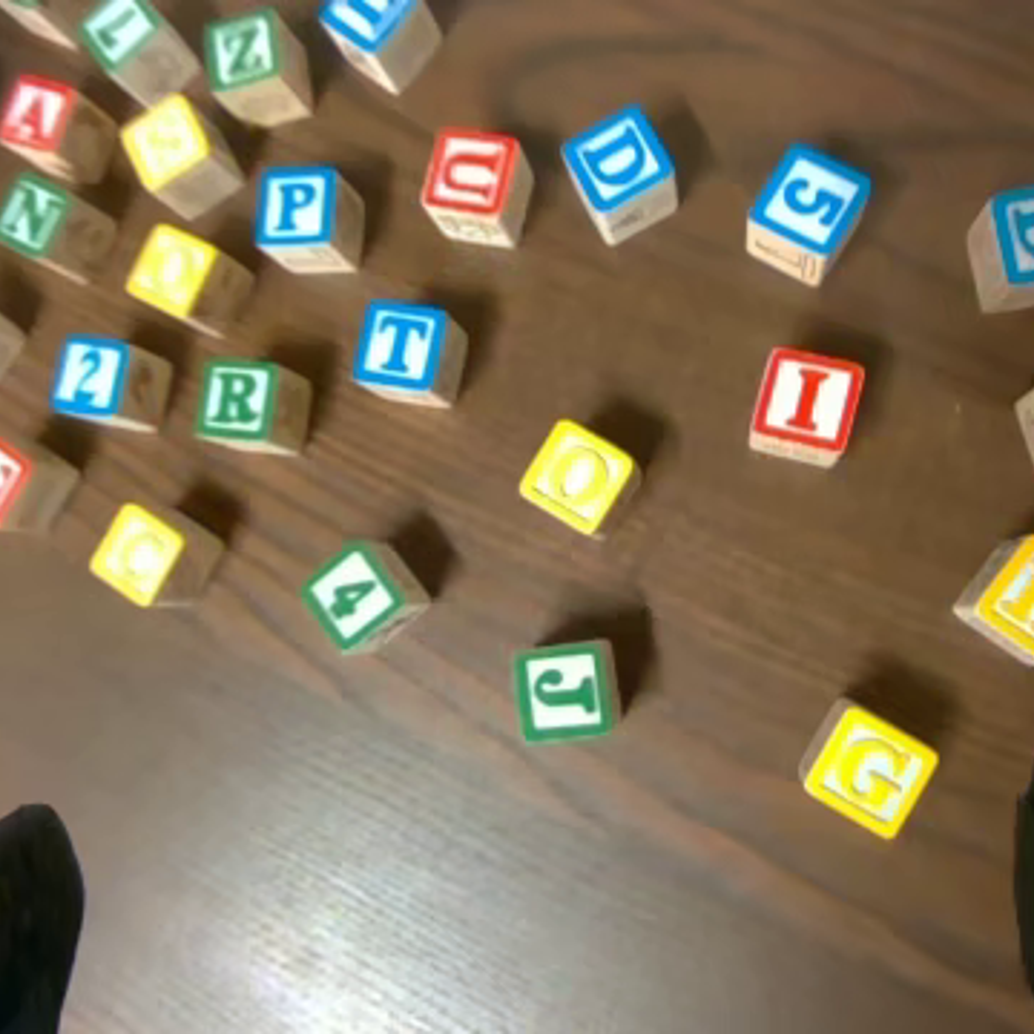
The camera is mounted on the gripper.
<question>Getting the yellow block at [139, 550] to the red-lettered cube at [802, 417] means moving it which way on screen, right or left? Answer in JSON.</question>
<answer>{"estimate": "right"}</answer>
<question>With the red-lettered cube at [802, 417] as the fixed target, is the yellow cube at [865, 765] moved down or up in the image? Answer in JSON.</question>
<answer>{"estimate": "up"}</answer>
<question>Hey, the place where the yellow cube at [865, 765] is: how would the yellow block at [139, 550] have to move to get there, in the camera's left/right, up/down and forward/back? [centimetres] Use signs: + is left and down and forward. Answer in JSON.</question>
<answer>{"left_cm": -24.8, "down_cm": 6.4, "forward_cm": -6.2}</answer>
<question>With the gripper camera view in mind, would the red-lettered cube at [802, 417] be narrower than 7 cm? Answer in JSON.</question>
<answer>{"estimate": true}</answer>
